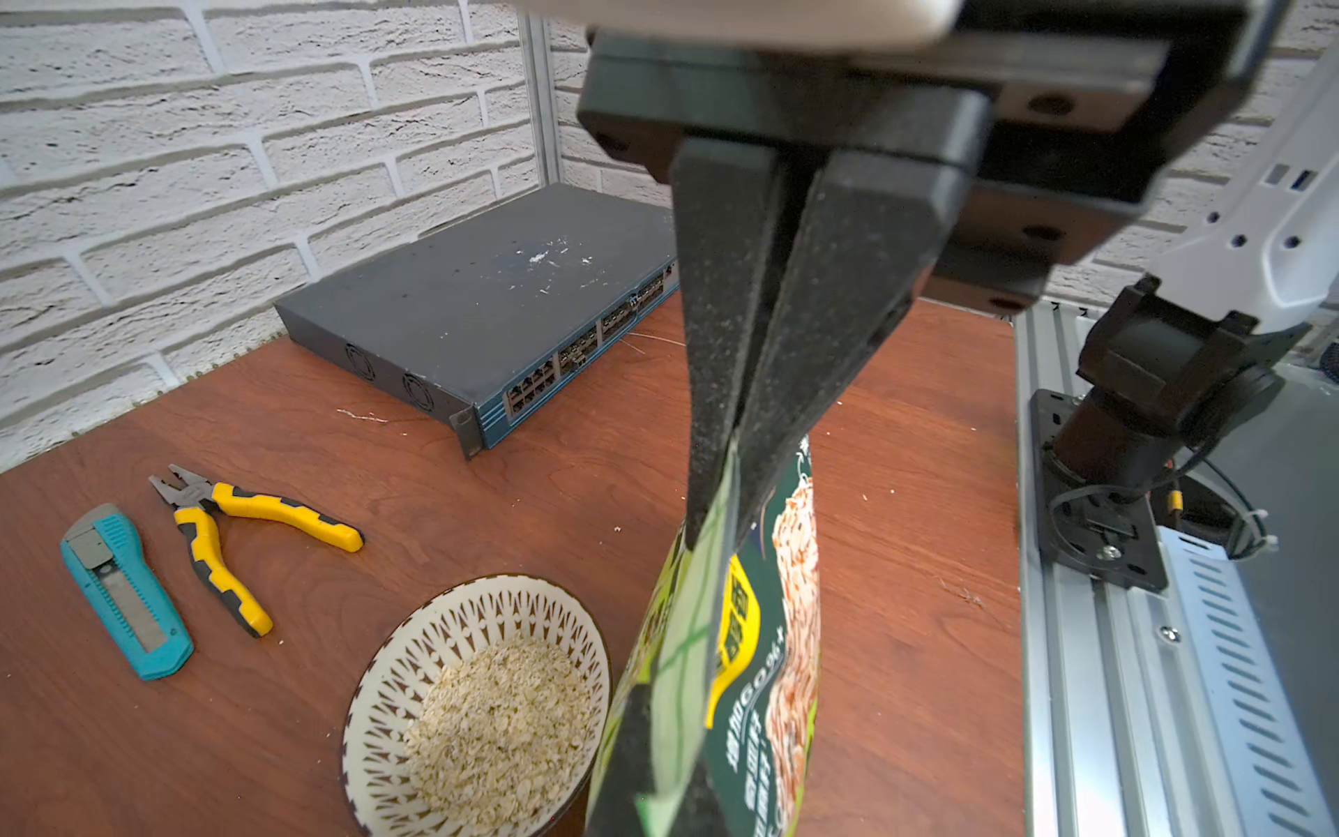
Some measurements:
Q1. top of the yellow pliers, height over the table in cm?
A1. 1.7 cm

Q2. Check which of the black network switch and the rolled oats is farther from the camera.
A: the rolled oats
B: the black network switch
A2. B

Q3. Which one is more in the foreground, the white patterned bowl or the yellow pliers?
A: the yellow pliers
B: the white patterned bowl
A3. B

